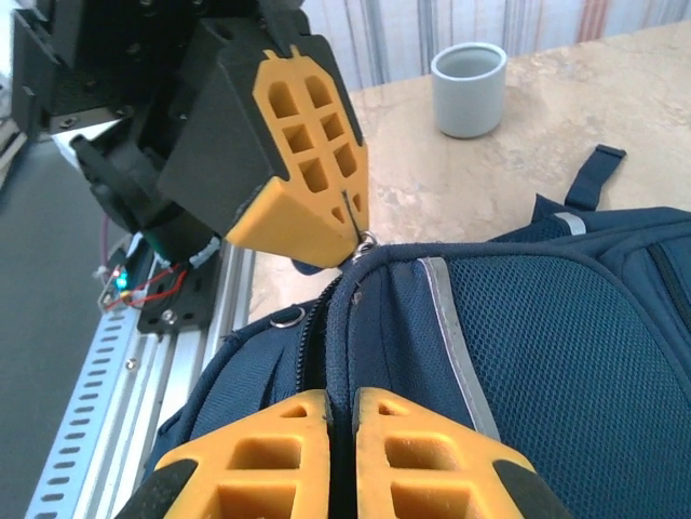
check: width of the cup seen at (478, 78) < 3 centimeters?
no
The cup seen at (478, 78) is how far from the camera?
That's 40.9 centimeters.
